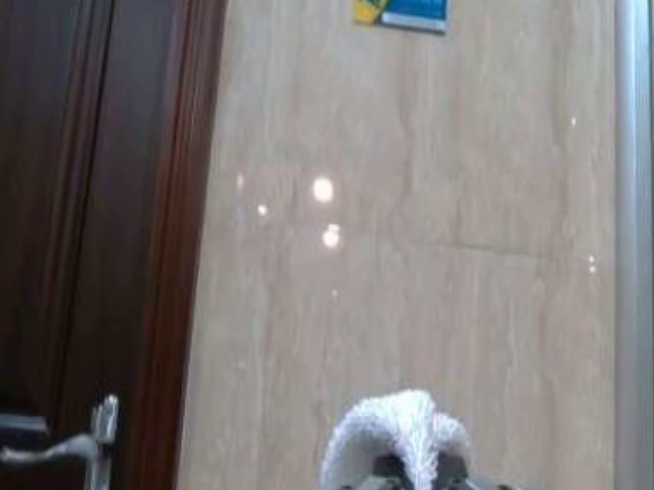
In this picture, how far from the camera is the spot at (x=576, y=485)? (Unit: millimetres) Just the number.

591

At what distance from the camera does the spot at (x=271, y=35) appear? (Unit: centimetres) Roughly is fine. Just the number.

70

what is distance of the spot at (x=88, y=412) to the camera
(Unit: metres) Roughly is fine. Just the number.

0.72

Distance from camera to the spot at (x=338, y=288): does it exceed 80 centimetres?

no

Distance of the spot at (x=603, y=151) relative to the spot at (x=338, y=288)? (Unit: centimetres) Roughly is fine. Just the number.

35

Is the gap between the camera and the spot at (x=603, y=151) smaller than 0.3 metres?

no

